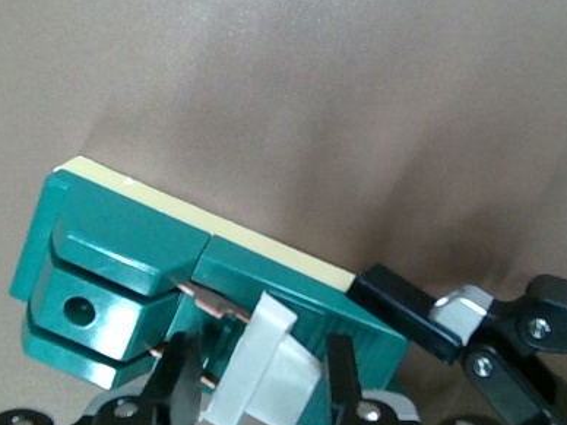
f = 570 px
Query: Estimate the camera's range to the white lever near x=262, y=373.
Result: 15.7 cm
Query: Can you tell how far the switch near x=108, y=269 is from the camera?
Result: 15.0 cm
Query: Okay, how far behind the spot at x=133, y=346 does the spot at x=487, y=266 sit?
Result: 3.2 cm
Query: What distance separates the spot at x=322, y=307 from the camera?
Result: 16.5 cm
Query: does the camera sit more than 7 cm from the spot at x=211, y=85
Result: yes
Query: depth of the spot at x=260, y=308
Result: 15.5 cm
